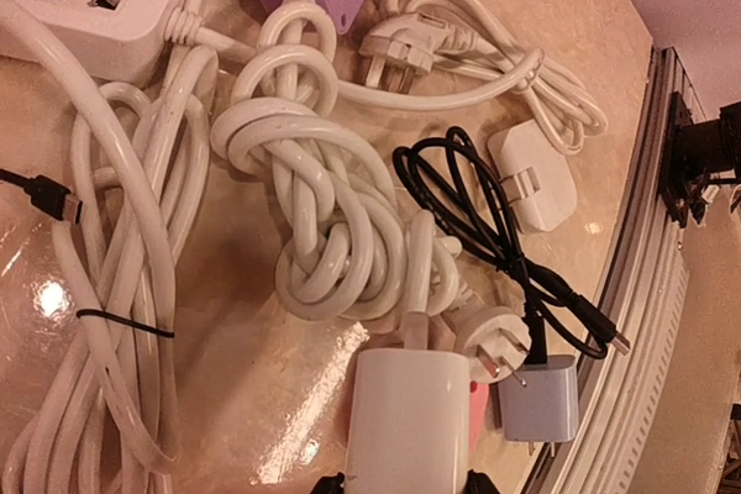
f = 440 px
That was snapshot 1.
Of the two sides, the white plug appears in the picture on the right.
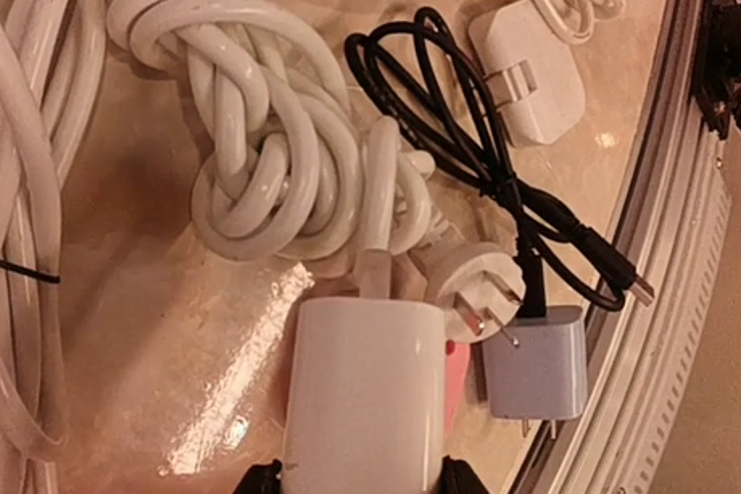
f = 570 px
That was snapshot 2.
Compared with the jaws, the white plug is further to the right in the image.
